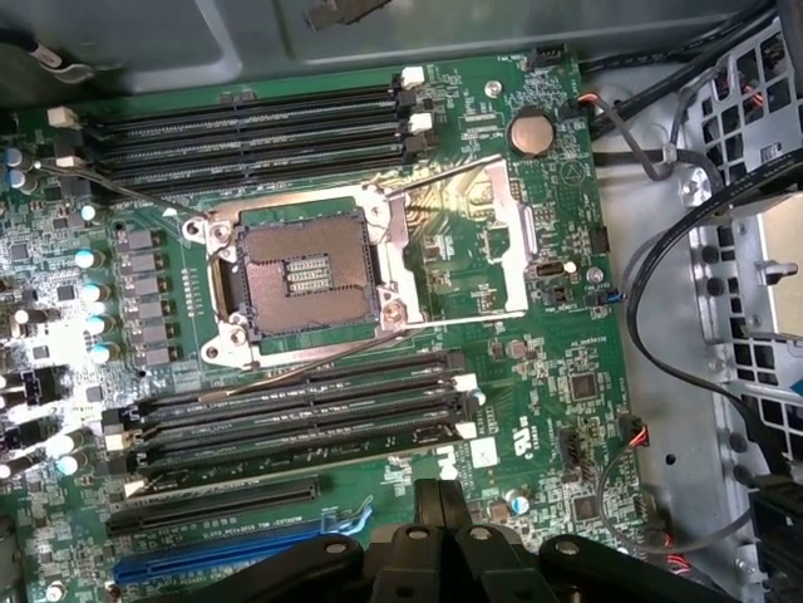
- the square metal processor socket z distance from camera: 0.227 meters.
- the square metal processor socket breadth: 0.058 meters.
